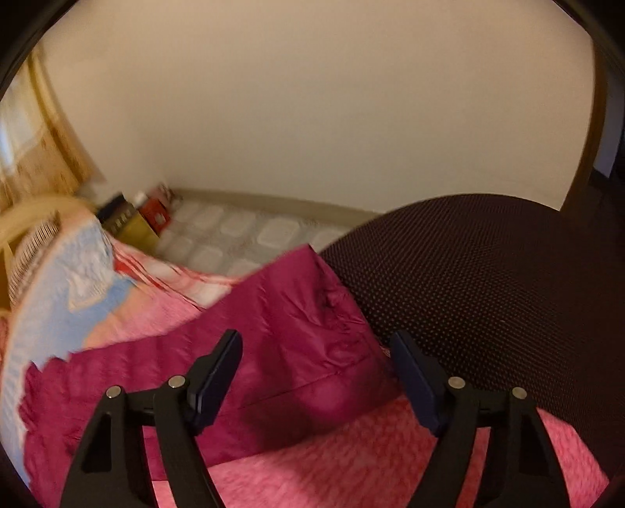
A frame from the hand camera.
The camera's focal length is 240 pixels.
Q1. what is distance of point (121,292) to the camera
A1. From the lens, point (121,292) is about 27.1 cm away.

Q2. Looking at this photo, is point (402,201) farther from the camera than point (289,435)?
A2. yes

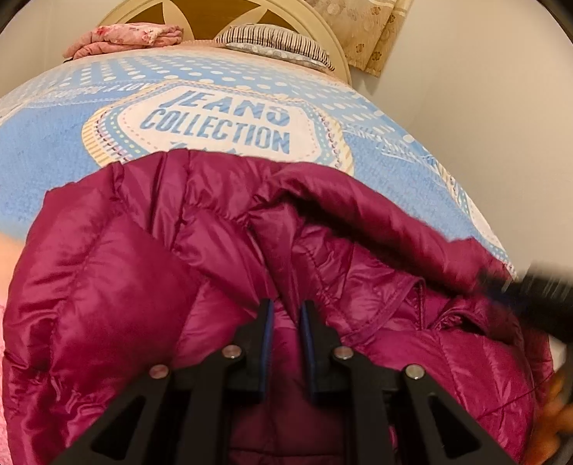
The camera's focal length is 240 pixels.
Q3. what is distance of point (413,156) to the camera
A3. From the lens, point (413,156) is about 41.3 cm away.

Q4. Looking at this photo, is point (124,225) farther from the camera than point (300,264)?
A4. no

